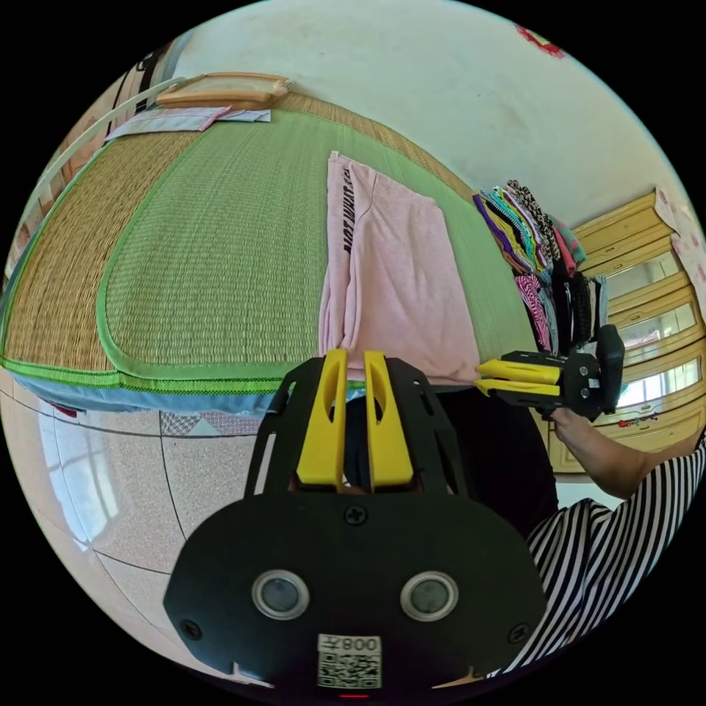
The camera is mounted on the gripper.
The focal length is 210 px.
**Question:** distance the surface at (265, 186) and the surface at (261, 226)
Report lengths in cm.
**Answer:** It's about 14.4cm.

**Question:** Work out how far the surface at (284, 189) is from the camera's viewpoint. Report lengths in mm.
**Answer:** Roughly 364mm from the viewpoint.

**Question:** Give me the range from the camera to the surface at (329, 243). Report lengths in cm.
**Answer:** The depth is 37.1cm.

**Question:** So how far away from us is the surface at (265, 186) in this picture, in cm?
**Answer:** About 34.1cm from the camera.

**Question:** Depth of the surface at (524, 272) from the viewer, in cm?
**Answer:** 117.8cm.

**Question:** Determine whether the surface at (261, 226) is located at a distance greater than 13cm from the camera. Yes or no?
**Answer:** Yes

